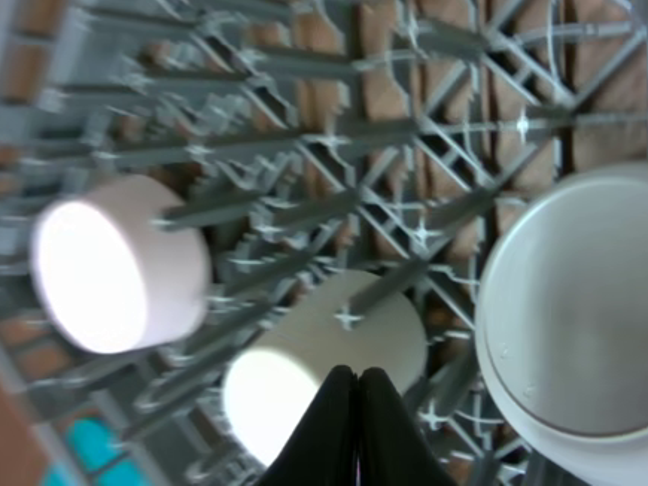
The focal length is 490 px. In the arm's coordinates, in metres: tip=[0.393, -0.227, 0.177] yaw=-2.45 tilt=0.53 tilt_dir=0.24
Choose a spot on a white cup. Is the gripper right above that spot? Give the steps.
White cup: at (119, 272)
Spot straight below the gripper: (485, 259)
Gap right in the image: about -0.204 m
Gap up in the image: about -0.035 m
Image right, in the arm's axes = (cos(yaw), sin(yaw)) = (cos(-2.45), sin(-2.45)) = (-0.770, -0.638)
Image up, in the arm's axes = (-sin(yaw), cos(yaw)) = (0.638, -0.770)
Move = gap right * image right + gap up * image up = -0.204 * (-0.770, -0.638) + (-0.035) * (0.638, -0.770) = (0.135, 0.157) m
Target = tip + move = (0.393, -0.227) + (0.135, 0.157) = (0.528, -0.070) m
Distance to move = sqrt(0.135^2 + 0.157^2) = 0.207 m
Lined up (within 0.02 m)? 0.207 >= 0.02, so no
